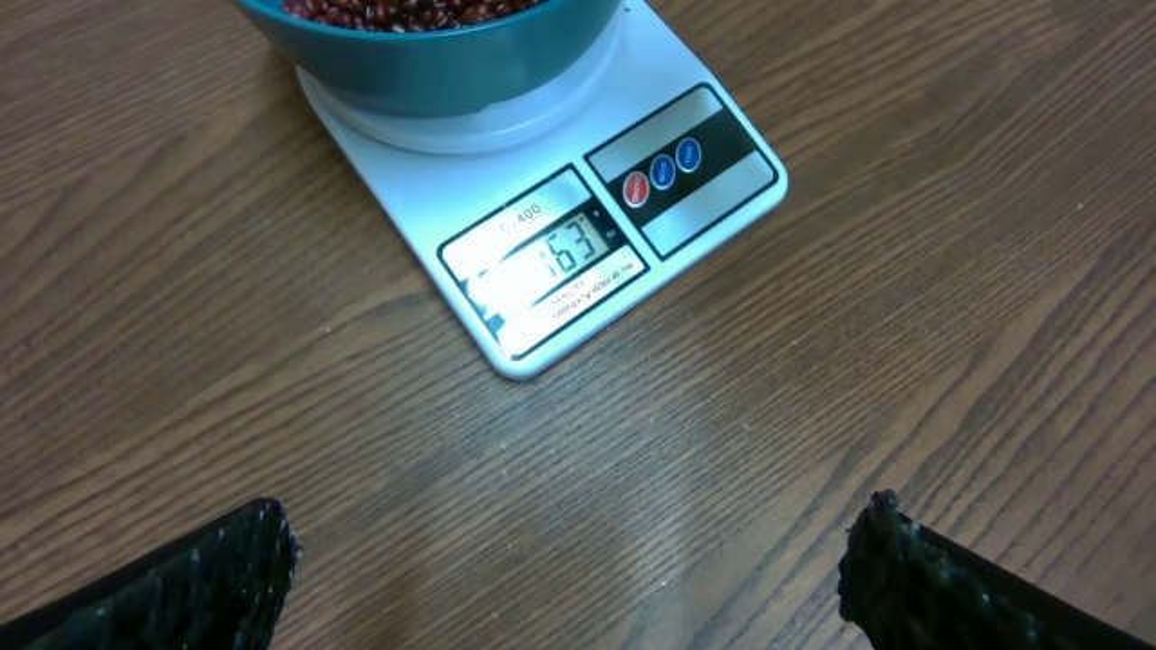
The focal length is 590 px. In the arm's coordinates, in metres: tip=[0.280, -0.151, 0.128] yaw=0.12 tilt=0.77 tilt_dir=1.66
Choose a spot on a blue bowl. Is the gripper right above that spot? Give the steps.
Blue bowl: pixel (430, 73)
Going straight down, the gripper lands at: (567, 524)
Offset right in the image ~ -0.046 m
Offset up in the image ~ 0.135 m
Image right, in the arm's axes = (cos(yaw), sin(yaw)) = (cos(0.12), sin(0.12)) = (0.993, 0.120)
Image up, in the arm's axes = (-sin(yaw), cos(yaw)) = (-0.120, 0.993)
Move = offset right * image right + offset up * image up = -0.046 * (0.993, 0.120) + 0.135 * (-0.120, 0.993) = (-0.062, 0.129) m
New position = tip + move = (0.280, -0.151) + (-0.062, 0.129) = (0.218, -0.022) m
Distance to move = sqrt((-0.062)**2 + 0.129**2) = 0.143 m
Lined up (within 0.02 m)? 0.143 >= 0.02, so no
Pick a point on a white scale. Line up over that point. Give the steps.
White scale: pixel (560, 197)
Going straight down, the gripper lands at: (567, 524)
Offset right in the image ~ -0.005 m
Offset up in the image ~ 0.127 m
Image right, in the arm's axes = (cos(yaw), sin(yaw)) = (cos(0.12), sin(0.12)) = (0.993, 0.120)
Image up, in the arm's axes = (-sin(yaw), cos(yaw)) = (-0.120, 0.993)
Move = offset right * image right + offset up * image up = -0.005 * (0.993, 0.120) + 0.127 * (-0.120, 0.993) = (-0.020, 0.126) m
New position = tip + move = (0.280, -0.151) + (-0.020, 0.126) = (0.260, -0.025) m
Distance to move = sqrt((-0.020)**2 + 0.126**2) = 0.128 m
Already lined up (within 0.02 m)? 0.128 >= 0.02, so no
